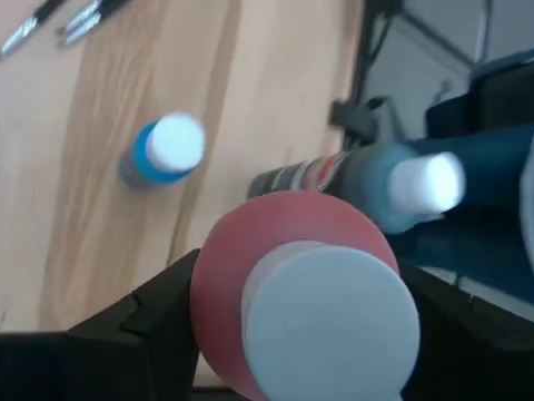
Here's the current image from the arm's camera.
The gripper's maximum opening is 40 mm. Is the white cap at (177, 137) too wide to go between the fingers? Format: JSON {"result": false}
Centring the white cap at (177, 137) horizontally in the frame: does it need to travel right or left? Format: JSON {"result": "right"}
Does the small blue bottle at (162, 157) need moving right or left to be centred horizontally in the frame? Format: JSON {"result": "right"}
